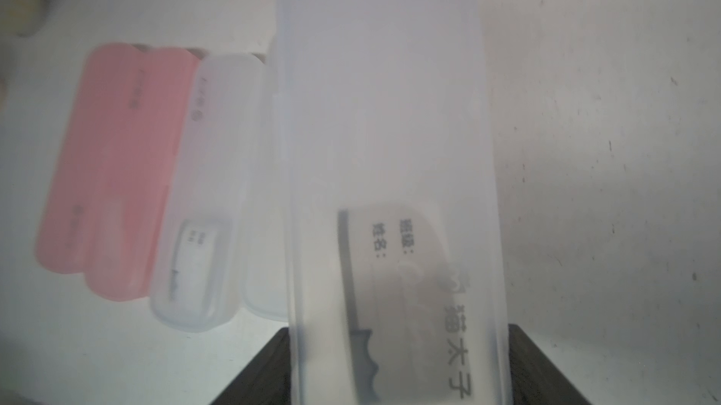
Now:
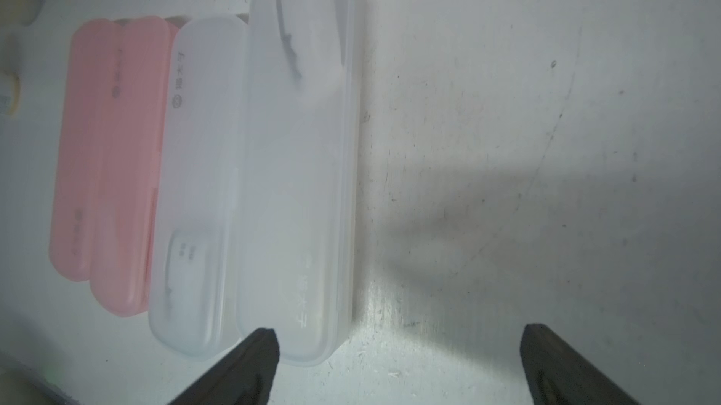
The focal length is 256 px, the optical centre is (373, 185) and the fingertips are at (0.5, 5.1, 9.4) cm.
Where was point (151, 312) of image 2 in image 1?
[155, 292]
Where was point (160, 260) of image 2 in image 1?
[168, 246]
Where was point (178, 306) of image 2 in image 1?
[183, 286]
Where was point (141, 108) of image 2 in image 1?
[159, 119]
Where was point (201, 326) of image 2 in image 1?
[205, 302]
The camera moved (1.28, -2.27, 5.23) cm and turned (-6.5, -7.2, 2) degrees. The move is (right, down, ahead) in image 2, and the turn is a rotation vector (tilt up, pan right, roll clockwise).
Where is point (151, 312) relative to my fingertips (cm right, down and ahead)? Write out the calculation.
Match in image 1: (155, 292)
Lens distortion: small
Corrected for the turn = (155, 292) rotated by (6.5, 7.2, -2) degrees = (215, 258)
Parallax in x = 215 - 151 = 64 px
Pixels from centre = 215 - 373 = -158 px
Depth = (focal length * move right - pixels from centre * move ahead) / parallax = (256 * 1.28 - (-158) * 5.23) / 64 = (327.68 - (-826.34)) / 64 = 1154.02 / 64 = 18.0 cm
Right of the camera ≈ -15.7 cm
Down from the camera ≈ 8.3 cm
From the fingertips = (right, down, depth) - fingertips = (-15.7, 8.3, 18.0) - (0.5, 5.1, 9.4) = (-16.2, 3.2, 8.6) cm
Between the fingers? no
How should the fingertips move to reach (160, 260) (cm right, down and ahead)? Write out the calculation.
Match in image 1: (168, 246)
Lens distortion: small
Corrected for the turn = (168, 246) rotated by (6.5, 7.2, -2) degrees = (221, 218)
Parallax in x = 221 - 160 = 61 px
Pixels from centre = 221 - 373 = -152 px
Depth = (focal length * move right - pixels from centre * move ahead) / parallax = (256 * 1.28 - (-152) * 5.23) / 61 = (327.68 - (-794.96)) / 61 = 1122.64 / 61 = 18.4 cm
Right of the camera ≈ -15.4 cm
Down from the camera ≈ 5.0 cm
From the fingertips = (right, down, depth) - fingertips = (-15.4, 5.0, 18.4) - (0.5, 5.1, 9.4) = (-15.9, -0.1, 9.0) cm
Between the fingers? no
